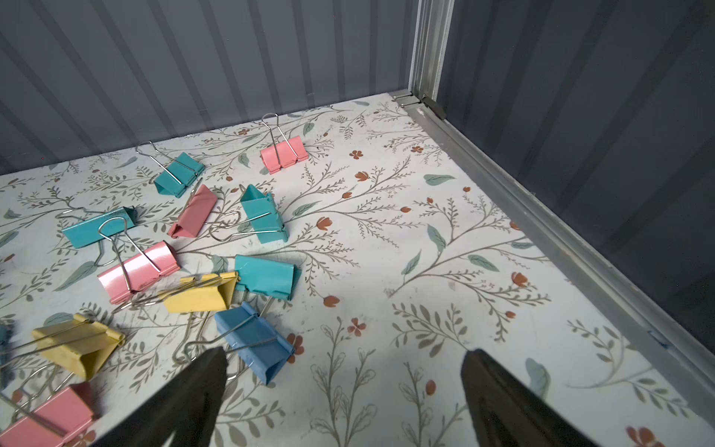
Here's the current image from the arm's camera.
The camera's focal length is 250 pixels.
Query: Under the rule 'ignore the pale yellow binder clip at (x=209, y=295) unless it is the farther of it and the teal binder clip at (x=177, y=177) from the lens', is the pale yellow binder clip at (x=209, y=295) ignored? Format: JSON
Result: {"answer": "yes"}
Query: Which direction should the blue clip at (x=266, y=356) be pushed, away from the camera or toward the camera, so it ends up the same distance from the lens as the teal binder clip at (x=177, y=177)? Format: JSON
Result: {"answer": "away from the camera"}
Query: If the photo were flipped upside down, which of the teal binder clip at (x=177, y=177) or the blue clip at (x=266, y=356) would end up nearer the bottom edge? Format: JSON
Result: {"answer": "the teal binder clip"}
